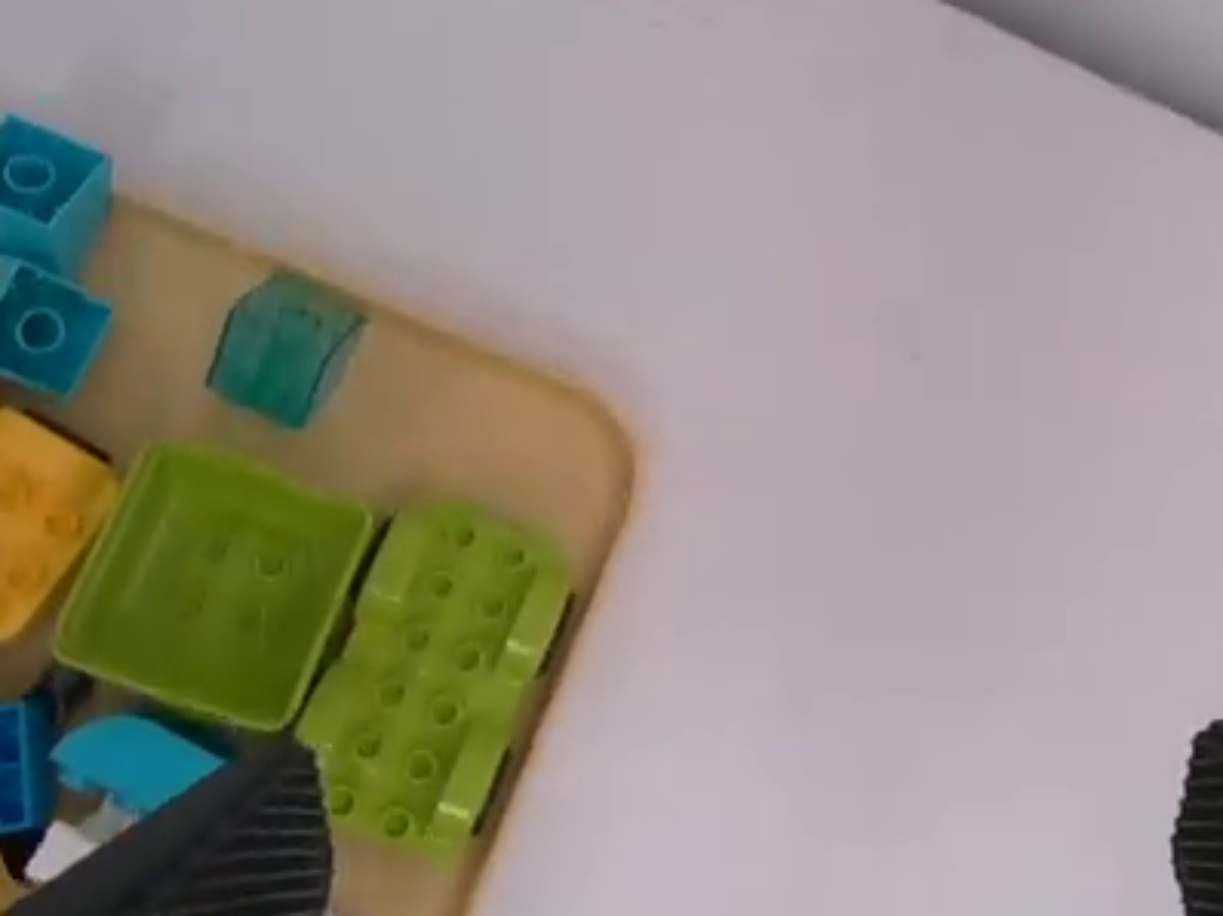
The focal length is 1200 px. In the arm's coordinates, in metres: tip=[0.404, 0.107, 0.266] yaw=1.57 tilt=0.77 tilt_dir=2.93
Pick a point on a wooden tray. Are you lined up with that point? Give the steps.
Wooden tray: pixel (526, 425)
Going straight down, the gripper lands at: (566, 739)
Gap right in the image ≈ -0.017 m
Gap up in the image ≈ 0.099 m
Image right, in the arm's axes = (cos(yaw), sin(yaw)) = (cos(1.57), sin(1.57)) = (0.001, 1.000)
Image up, in the arm's axes = (-sin(yaw), cos(yaw)) = (-1.000, 0.001)
Move = gap right × image right + gap up × image up = -0.017 × (0.001, 1.000) + 0.099 × (-1.000, 0.001) = (-0.099, -0.017) m
Goal = tip + move = (0.404, 0.107) + (-0.099, -0.017) = (0.305, 0.090) m
Distance to move = √((-0.099)² + (-0.017)²) = 0.100 m
Lined up (within 0.02 m)? 0.100 ≥ 0.02, so no
